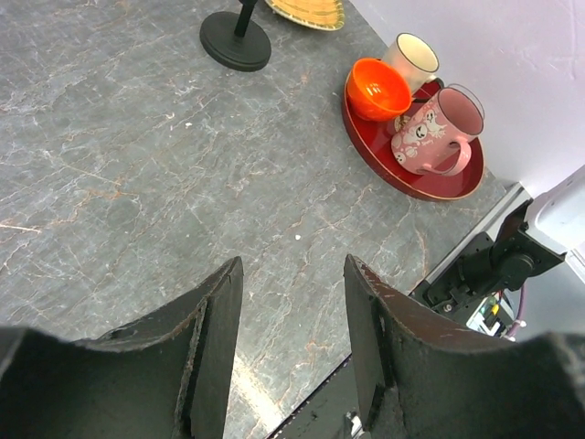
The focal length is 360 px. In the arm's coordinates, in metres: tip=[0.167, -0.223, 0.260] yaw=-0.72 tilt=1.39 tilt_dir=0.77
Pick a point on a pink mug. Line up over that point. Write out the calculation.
Pink mug: at (441, 130)
Going straight down, the gripper lands at: (196, 352)
Offset right in the picture ≈ 0.286 m
Offset up in the picture ≈ 0.300 m
Picture right, in the arm's axes = (cos(yaw), sin(yaw)) = (cos(-0.72), sin(-0.72)) = (0.752, -0.659)
Picture up, in the arm's axes = (-sin(yaw), cos(yaw)) = (0.659, 0.752)
Move = offset right × picture right + offset up × picture up = 0.286 × (0.752, -0.659) + 0.300 × (0.659, 0.752) = (0.413, 0.037) m
New position = tip + move = (0.167, -0.223) + (0.413, 0.037) = (0.580, -0.186) m
Distance to move = √(0.413² + 0.037²) = 0.415 m
Lined up already (within 0.02 m)? 0.415 ≥ 0.02, so no
